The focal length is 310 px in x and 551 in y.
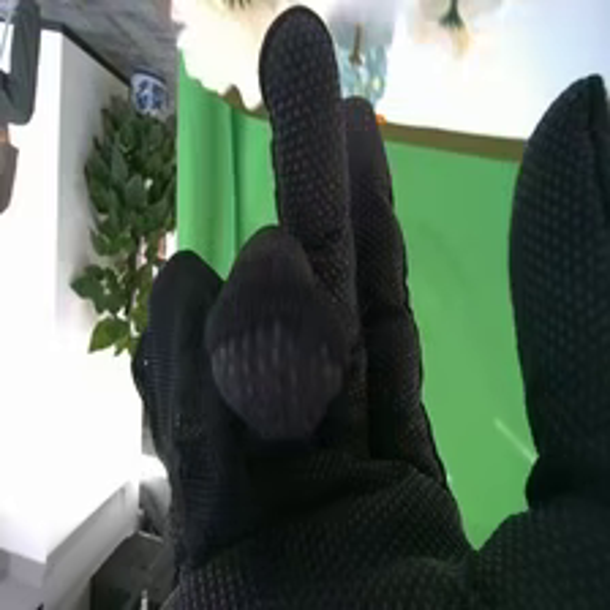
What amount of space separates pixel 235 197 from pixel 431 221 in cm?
77.6

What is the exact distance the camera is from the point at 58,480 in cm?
246.3

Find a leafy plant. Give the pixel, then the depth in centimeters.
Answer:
(126, 205), 265.1 centimeters

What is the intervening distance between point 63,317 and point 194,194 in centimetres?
193.4

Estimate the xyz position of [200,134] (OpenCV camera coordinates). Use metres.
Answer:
(-0.442, -0.388, 1.258)

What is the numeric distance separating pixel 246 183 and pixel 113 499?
2.720 metres

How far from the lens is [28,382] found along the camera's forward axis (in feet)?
7.919

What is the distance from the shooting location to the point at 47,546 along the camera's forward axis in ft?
7.876

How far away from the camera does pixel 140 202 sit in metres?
2.676

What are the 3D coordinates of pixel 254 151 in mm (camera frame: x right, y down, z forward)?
(-220, -351, 1267)

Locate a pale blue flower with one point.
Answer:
(360, 61)

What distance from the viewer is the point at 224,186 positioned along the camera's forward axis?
1283 mm

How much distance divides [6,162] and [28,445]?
1299 mm

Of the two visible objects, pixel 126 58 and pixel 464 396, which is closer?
pixel 464 396

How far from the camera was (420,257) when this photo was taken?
111.2 centimetres

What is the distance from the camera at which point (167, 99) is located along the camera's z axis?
9.111ft

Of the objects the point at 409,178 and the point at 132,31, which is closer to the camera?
the point at 409,178

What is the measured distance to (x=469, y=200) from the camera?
1094mm
